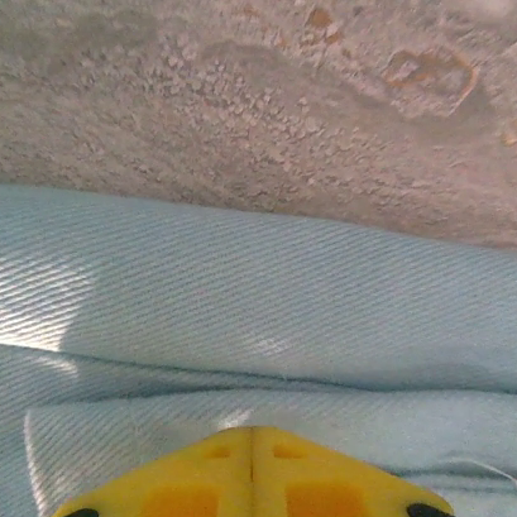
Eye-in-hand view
Looking down the gripper's axis, the fingertips are behind the blue cloth at (x=272, y=293) by two centimetres.
